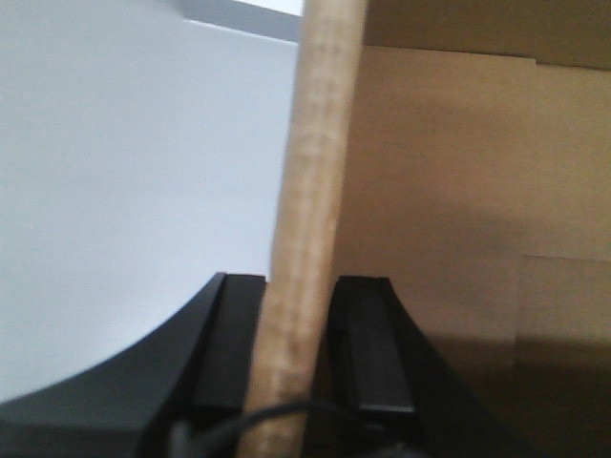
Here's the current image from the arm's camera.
- Would you say the surface at (x=261, y=305) is behind the surface at (x=512, y=332), depth-wise, from the camera's view? Format: JSON
- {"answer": false}
- What's the distance from my viewpoint to the surface at (x=262, y=368), in centimeters? Format: JSON
- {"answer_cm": 7.2}
- Tell me the distance from the camera to the surface at (x=279, y=440). I need it in centimeters. Format: JSON
- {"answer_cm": 7.1}
- Checking: how far is the surface at (x=277, y=426) from my camera right now, in centimeters? Format: JSON
- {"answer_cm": 7.1}
- Estimate how far from the lens the surface at (x=264, y=420) is. I need it in centimeters. Format: JSON
- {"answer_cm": 7.0}
- Report the depth value at the surface at (x=323, y=69). I need it in centimeters. Format: JSON
- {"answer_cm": 7.4}
